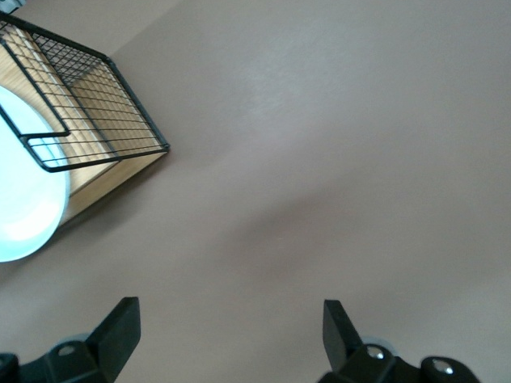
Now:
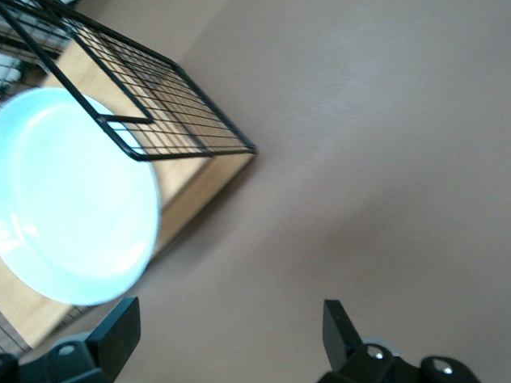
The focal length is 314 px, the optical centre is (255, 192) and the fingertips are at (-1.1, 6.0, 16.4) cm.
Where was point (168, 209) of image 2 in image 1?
[77, 194]
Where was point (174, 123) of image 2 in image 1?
[90, 130]
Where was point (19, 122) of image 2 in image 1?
out of view
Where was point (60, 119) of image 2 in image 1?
out of view
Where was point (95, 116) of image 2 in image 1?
[18, 135]
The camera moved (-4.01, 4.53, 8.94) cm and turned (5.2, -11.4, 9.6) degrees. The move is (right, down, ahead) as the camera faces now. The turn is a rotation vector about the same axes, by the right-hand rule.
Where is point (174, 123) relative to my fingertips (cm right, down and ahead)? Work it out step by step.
Match in image 1: (90, 130)
Lens distortion: small
Corrected for the turn = (90, 130) rotated by (-5.2, 11.4, -9.6) degrees = (159, 184)
Shift in y = 184 - 123 = 61 px
Pixels from centre = 184 - 192 = -8 px
Depth = (focal length * move down - pixels from centre * move ahead) / shift = (314 * 4.53 - (-8) * 8.94) / 61 = (1422.42 - (-71.52)) / 61 = 1493.94 / 61 = 24.5 cm
Right of the camera = (x - centre x) * depth / focal length = (174 - 255) * 24.5 / 314 = -6.3 cm
Down from the camera = (y - centre y) * depth / focal length = (123 - 192) * 24.5 / 314 = -5.4 cm
Offset = (right, down, depth) - fingertips = (-6.3, -5.4, 24.5) - (-1.1, 6.0, 16.4) = (-5.2, -11.4, 8.1) cm
Would the fingertips close on that exact spot? no
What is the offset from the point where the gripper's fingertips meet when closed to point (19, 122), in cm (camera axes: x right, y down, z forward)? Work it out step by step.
Match in image 1: out of view, so can't triangulate
Estimated depth ~ 27.5 cm
Right of the camera ~ -20.9 cm
Down from the camera ~ -6.3 cm
Offset = (right, down, depth) - fingertips = (-20.9, -6.3, 27.5) - (-1.1, 6.0, 16.4) = (-19.8, -12.3, 11.1) cm
Would the fingertips close on that exact spot? no
